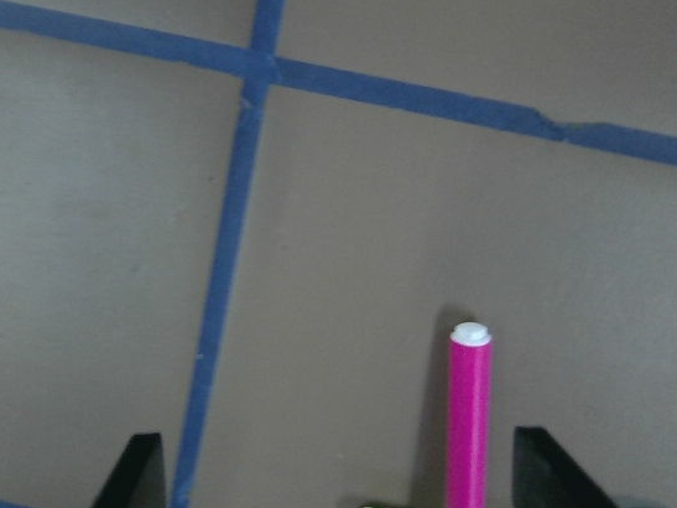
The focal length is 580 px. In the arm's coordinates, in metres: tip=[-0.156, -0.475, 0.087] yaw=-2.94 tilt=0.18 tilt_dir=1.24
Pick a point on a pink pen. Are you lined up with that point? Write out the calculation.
Pink pen: at (469, 346)
Spot straight below the gripper: (338, 318)
Error right in the picture ≈ 0.052 m
Error up in the picture ≈ -0.006 m
Picture right, in the arm's axes = (cos(yaw), sin(yaw)) = (cos(-2.94), sin(-2.94)) = (-0.980, -0.200)
Picture up, in the arm's axes = (-sin(yaw), cos(yaw)) = (0.200, -0.980)
Move = error right × picture right + error up × picture up = 0.052 × (-0.980, -0.200) + (-0.006) × (0.200, -0.980) = (-0.052, -0.005) m
New position = tip + move = (-0.156, -0.475) + (-0.052, -0.005) = (-0.208, -0.480) m
Distance to move = √((-0.052)² + (-0.005)²) = 0.052 m
Lined up (within 0.02 m)? 0.052 ≥ 0.02, so no
